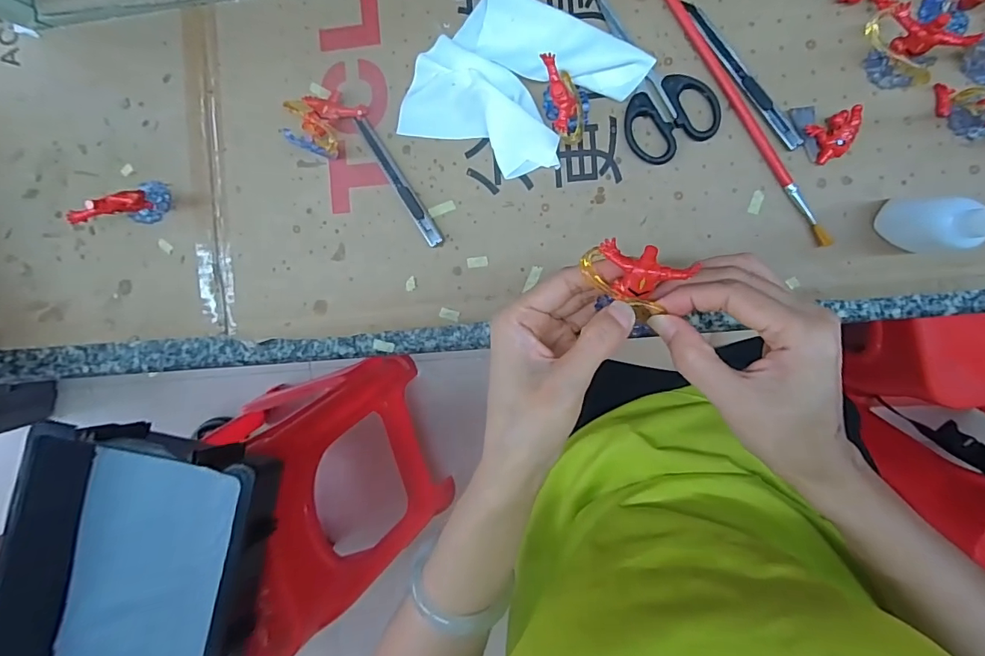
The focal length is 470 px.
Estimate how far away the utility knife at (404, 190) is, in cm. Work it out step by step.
Edge pixels: (360, 117), (439, 246)
Real size across the view ~ 11.7 cm
Size in pixels = sqrt((439 - 360)**2 + (246 - 117)**2) = 151 px
Distance = focal length * real size / size in pixels = 470 * 11.7 / 151 = 36.4 cm
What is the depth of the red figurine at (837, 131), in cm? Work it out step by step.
Edge pixels: (805, 133), (863, 108)
Real size across the view ~ 4.4 cm
Size in pixels = sqrt((863 - 805)**2 + (133 - 108)**2) = 63 px
Distance = focal length * real size / size in pixels = 470 * 4.4 / 63 = 32.8 cm
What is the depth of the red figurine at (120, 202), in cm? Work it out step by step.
Edge pixels: (67, 212), (171, 209)
Real size across the view ~ 8.0 cm
Size in pixels = sqrt((171 - 67)**2 + (212 - 209)**2) = 104 px
Distance = focal length * real size / size in pixels = 470 * 8.0 / 104 = 36.2 cm
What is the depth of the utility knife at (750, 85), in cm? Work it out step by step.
Edge pixels: (683, 3), (798, 148)
Real size across the view ~ 13.4 cm
Size in pixels = sqrt((798 - 683)**2 + (148 - 3)**2) = 185 px
Distance = focal length * real size / size in pixels = 470 * 13.4 / 185 = 34.0 cm
